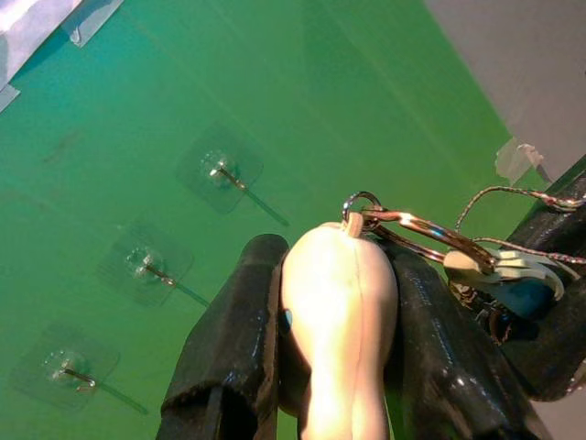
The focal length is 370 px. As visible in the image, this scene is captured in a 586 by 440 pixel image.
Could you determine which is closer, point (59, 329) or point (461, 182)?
point (59, 329)

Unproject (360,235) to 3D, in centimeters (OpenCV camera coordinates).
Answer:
(1.3, 0.3, 7.8)

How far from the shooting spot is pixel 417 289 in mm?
70

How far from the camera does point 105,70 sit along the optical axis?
0.259 meters

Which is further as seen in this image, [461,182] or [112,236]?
[461,182]

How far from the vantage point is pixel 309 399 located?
0.203ft

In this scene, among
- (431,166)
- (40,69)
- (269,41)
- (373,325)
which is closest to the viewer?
(373,325)

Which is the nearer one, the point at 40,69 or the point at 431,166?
the point at 40,69

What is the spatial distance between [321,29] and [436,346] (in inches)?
12.46

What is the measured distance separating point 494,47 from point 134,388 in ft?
1.604

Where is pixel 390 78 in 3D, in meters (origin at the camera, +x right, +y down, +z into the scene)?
(0.090, -0.135, 0.350)

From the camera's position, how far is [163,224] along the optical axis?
28.9 cm

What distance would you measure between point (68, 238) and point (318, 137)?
213 mm

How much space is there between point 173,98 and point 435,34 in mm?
264

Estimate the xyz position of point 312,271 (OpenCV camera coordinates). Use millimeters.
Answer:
(3, 10, 72)

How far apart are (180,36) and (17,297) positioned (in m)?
0.222

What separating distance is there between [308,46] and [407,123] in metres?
0.124

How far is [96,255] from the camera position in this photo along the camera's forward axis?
274 mm

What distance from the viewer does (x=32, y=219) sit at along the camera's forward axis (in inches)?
10.04

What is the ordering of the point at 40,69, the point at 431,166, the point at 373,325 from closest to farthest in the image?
the point at 373,325, the point at 40,69, the point at 431,166

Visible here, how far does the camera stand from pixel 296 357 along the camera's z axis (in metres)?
0.067

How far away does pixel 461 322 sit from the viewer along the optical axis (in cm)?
6.3

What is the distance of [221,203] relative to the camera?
303 mm
